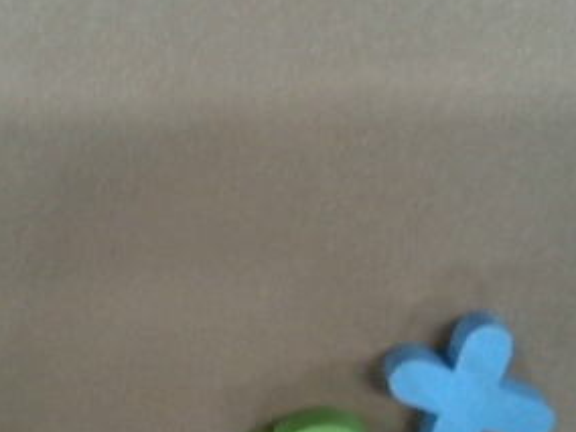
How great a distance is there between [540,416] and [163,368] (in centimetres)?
6.8

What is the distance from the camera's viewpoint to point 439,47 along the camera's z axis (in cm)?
13.4

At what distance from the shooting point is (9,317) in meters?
0.141

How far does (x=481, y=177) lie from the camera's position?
13.8 cm

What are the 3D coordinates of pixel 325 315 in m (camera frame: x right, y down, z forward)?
(0.007, 0.018, 0.142)

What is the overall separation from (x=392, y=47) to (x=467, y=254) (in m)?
0.038

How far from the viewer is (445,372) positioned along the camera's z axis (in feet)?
0.447

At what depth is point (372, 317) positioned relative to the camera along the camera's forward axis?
0.142 metres

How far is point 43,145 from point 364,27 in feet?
0.189

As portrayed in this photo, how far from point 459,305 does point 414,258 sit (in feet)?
0.039

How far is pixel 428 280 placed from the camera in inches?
5.57

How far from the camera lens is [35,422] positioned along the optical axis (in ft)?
0.474

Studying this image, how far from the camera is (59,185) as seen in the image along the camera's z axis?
13.7 centimetres

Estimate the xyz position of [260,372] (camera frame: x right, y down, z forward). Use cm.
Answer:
(-0.5, 2.9, 14.4)

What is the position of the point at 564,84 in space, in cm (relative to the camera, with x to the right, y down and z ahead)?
(4.5, -2.1, 13.6)

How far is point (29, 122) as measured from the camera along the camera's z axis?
13.5cm

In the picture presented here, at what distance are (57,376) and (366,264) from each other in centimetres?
6.1

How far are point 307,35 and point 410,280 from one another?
1.80 inches
